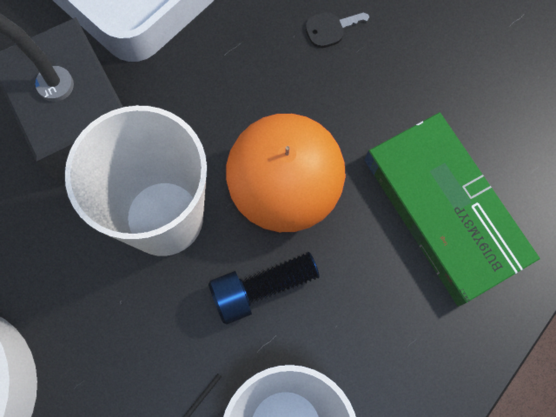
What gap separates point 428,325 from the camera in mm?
442

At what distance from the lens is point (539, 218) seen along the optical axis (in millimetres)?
464

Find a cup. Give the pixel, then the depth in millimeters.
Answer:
(140, 179), 447 millimeters

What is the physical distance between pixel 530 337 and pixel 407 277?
0.299 feet

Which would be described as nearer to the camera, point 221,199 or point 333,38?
point 221,199

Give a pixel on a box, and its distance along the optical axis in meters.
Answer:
(450, 208), 0.443 meters

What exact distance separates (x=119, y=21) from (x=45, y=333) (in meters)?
0.24

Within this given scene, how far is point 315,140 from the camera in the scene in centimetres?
40.5

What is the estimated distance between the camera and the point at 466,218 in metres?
0.44

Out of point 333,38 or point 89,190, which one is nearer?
point 89,190

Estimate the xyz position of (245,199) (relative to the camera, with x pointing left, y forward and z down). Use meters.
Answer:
(0.021, 0.408, -0.006)

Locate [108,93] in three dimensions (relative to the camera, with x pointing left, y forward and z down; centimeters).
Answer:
(11.2, 42.6, -7.6)

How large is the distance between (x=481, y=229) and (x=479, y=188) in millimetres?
30

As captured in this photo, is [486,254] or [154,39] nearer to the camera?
[486,254]

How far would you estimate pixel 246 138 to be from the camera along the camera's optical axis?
0.41m

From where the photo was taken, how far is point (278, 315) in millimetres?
442

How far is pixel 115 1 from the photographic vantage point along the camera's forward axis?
504 mm

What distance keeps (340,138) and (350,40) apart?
0.08 metres

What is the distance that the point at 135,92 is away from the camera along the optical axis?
1.596 ft
